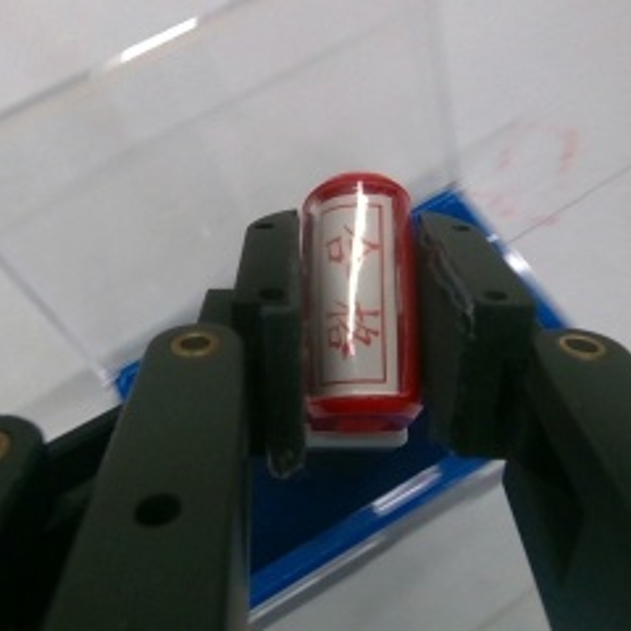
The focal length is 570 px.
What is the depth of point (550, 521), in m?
0.07
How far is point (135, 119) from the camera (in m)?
0.23
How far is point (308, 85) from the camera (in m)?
0.24
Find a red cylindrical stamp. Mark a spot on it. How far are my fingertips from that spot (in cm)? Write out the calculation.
Where the fingertips would meet: at (343, 290), depth ≈ 10.8 cm
Red cylindrical stamp: at (358, 240), depth ≈ 10.7 cm
Forward = object depth - fingertip depth = 10.7 - 10.8 = -0.1 cm
Right of the fingertips ≈ 0.3 cm
Down from the fingertips ≈ -0.9 cm
Total distance = sqrt(forward^2 + right^2 + down^2) = sqrt((-0.1)^2 + 0.3^2 + (-0.9)^2) = 1.0 cm
